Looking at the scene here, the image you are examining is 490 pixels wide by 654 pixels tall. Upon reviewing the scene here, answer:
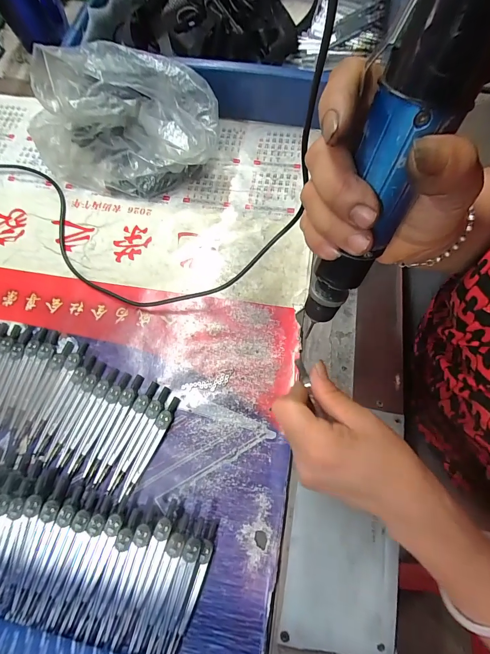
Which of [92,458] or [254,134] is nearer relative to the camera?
[92,458]

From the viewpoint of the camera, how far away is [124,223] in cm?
40.8

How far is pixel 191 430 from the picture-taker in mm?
329

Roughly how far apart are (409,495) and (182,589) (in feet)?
0.699

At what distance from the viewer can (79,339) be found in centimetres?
36.3

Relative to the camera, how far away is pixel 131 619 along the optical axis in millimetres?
275

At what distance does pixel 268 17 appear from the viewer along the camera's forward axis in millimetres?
446

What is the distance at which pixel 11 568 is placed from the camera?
288 millimetres

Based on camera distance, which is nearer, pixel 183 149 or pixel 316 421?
pixel 316 421

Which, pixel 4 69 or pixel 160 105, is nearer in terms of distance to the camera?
pixel 160 105

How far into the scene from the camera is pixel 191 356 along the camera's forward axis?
35.4cm

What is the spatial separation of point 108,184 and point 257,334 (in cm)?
27.5

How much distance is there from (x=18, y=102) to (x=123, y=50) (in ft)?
0.714

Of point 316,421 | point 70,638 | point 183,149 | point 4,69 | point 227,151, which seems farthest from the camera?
point 4,69

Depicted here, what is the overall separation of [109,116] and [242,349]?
0.328m

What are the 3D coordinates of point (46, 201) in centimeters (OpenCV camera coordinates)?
(-25.9, -16.4, 41.8)

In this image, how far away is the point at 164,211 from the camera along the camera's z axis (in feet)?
1.360

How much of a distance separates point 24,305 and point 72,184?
17.2 centimetres

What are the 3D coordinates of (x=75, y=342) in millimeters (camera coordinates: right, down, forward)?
(-190, 17, 360)

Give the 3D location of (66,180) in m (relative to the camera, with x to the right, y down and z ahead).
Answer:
(-0.236, -0.195, 0.425)

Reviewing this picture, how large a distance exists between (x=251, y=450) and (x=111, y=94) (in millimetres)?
444

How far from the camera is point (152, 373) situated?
0.349 meters

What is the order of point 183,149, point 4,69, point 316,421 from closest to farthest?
point 316,421
point 183,149
point 4,69
